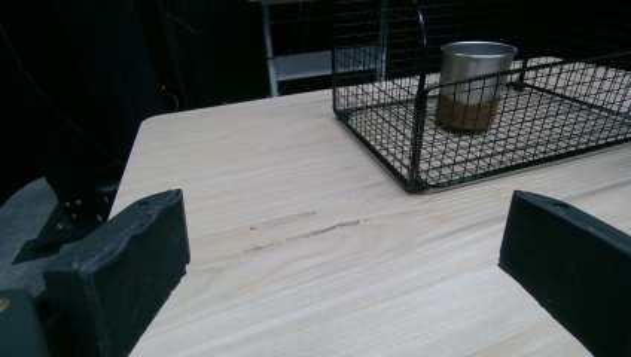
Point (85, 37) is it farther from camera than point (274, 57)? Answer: Nope.
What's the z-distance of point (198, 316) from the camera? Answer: The estimated depth of point (198, 316) from the camera is 19.9 cm.
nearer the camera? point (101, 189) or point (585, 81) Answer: In the comparison between point (101, 189) and point (585, 81), the closer to the camera is point (585, 81).
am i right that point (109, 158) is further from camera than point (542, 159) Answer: Yep.
